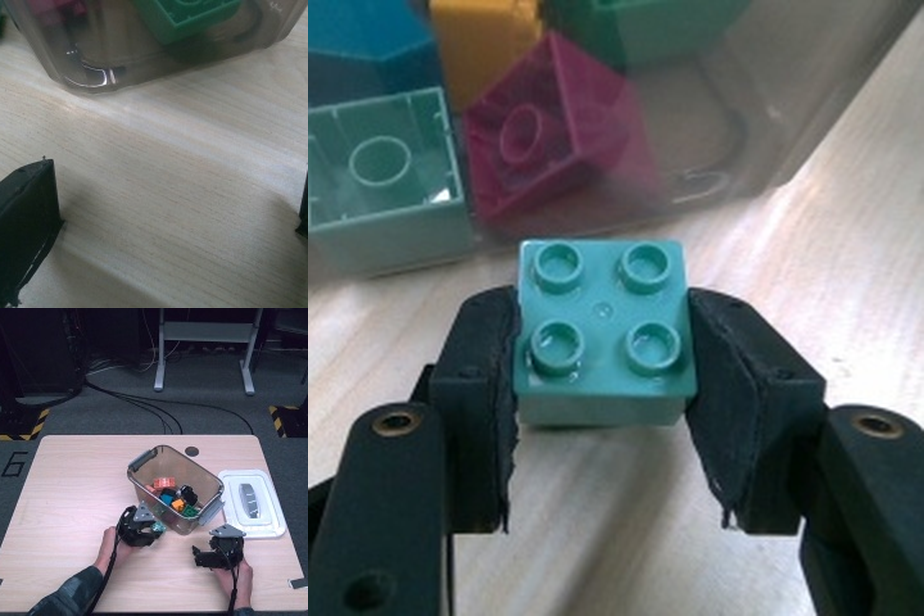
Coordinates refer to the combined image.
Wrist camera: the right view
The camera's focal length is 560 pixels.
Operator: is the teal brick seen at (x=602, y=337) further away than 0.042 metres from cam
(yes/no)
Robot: yes
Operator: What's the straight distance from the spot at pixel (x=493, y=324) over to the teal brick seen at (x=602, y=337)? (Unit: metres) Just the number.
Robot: 0.017
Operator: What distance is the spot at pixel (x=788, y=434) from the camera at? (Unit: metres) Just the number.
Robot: 0.074
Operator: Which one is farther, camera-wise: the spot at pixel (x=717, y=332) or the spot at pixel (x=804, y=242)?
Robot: spot at pixel (x=804, y=242)
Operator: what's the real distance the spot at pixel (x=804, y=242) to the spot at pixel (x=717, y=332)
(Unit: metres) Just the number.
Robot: 0.072
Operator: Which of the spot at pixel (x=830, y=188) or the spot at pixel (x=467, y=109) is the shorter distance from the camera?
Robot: spot at pixel (x=467, y=109)
